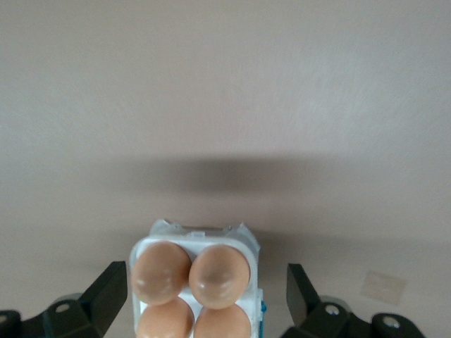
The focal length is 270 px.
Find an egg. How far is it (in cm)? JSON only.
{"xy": [160, 272], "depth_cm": 18.8}
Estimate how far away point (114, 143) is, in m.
0.246
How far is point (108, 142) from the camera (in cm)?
24.7
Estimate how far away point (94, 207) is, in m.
0.258
